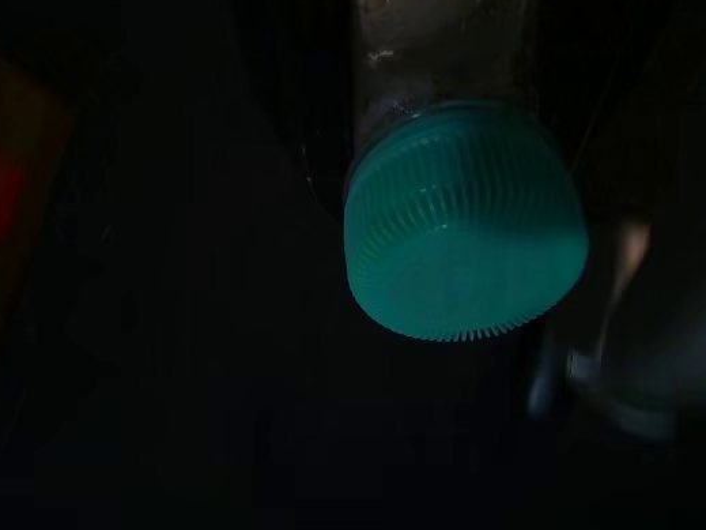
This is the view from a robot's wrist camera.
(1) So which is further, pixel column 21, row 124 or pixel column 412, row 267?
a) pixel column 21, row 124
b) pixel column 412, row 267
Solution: a
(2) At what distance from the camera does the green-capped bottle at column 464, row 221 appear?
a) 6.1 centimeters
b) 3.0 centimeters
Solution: a
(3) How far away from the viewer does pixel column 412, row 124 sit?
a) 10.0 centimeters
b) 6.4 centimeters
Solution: b
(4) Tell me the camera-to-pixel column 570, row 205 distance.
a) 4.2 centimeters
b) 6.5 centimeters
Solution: b
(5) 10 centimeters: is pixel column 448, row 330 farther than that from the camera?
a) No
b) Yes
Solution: a
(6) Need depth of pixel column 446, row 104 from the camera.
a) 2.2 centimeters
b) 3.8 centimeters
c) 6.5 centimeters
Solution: c
